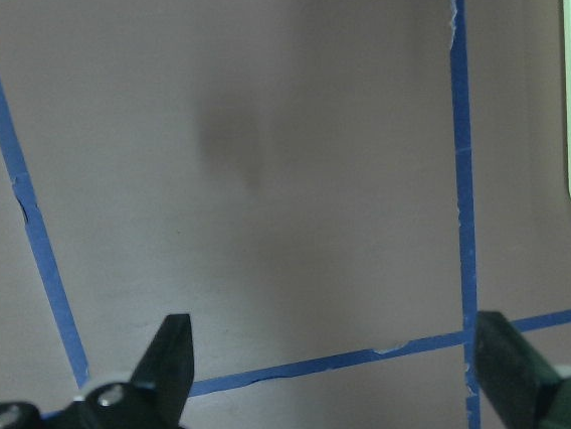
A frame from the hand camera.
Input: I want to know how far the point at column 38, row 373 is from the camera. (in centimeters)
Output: about 28.2cm
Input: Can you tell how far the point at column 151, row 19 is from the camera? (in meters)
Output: about 0.234m
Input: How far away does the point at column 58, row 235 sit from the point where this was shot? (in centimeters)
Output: about 26.0cm
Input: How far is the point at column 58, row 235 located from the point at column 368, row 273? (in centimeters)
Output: about 17.7cm
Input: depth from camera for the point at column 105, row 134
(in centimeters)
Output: about 24.8cm
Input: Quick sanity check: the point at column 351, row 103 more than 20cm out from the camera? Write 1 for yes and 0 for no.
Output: 1
